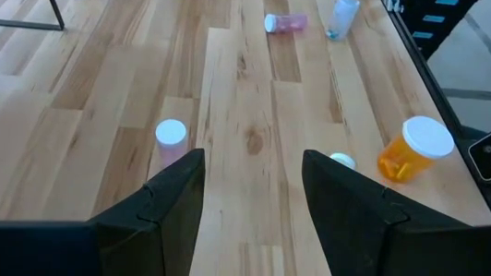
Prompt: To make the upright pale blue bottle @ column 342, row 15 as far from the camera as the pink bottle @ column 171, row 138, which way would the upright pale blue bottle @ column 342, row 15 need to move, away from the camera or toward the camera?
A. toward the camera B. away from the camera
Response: A

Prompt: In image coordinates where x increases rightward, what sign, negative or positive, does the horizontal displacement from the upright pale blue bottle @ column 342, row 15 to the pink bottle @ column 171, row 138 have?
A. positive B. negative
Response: B

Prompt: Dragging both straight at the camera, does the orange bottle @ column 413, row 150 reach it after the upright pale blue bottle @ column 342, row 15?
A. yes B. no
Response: B

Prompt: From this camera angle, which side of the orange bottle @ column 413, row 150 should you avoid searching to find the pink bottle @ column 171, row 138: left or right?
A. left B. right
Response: B

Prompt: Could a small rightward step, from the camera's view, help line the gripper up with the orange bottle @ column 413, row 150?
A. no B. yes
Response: B

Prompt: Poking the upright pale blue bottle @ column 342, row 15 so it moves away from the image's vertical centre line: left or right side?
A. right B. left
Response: B

